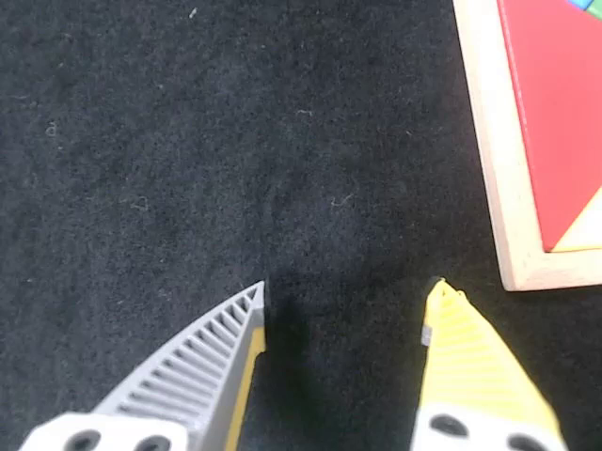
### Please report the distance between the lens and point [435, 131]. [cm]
13.9 cm

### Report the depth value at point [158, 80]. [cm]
14.9 cm

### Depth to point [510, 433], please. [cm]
7.0 cm

